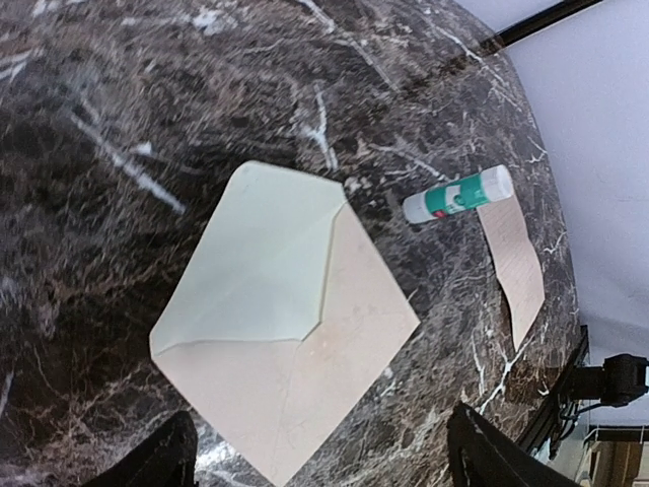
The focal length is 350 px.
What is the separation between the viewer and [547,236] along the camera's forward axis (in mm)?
504

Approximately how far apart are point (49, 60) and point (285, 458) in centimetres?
26.9

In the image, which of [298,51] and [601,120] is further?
[601,120]

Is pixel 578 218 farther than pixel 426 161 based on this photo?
Yes

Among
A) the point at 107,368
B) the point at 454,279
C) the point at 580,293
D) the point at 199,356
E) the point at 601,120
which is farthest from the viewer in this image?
the point at 580,293

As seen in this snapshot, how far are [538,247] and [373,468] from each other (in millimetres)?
426

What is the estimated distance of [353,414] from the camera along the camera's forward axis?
0.214 m

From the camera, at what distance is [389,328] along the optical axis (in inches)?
9.57

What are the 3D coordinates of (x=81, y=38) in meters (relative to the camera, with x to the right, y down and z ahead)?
(-0.139, -0.123, 0.148)

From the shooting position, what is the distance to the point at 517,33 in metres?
0.644

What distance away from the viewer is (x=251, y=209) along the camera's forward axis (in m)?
0.168

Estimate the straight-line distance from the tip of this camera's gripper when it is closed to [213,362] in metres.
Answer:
0.094

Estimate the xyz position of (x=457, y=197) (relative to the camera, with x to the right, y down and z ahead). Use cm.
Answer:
(10.2, -3.4, 23.6)

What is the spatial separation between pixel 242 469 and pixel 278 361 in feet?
0.220

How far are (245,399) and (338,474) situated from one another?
0.296 feet

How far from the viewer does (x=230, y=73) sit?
20.5cm

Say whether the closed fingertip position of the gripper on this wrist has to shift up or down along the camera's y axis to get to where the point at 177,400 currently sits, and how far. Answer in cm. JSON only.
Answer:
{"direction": "down", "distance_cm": 2.4}

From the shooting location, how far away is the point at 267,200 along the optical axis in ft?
0.574

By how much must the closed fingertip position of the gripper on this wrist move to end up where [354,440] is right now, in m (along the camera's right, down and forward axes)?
(0.024, 0.079, 0.118)

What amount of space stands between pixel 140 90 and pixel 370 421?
258 mm

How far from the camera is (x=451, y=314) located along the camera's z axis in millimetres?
294

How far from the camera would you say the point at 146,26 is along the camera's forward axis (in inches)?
6.84

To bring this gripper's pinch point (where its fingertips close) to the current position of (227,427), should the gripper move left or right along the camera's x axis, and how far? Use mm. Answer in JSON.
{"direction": "left", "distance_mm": 50}

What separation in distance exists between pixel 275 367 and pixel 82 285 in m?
0.112

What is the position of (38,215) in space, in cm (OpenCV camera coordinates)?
(-13.3, -1.4, 12.9)

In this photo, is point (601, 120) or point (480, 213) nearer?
point (480, 213)

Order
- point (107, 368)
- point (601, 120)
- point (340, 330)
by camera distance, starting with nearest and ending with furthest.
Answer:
point (107, 368), point (340, 330), point (601, 120)
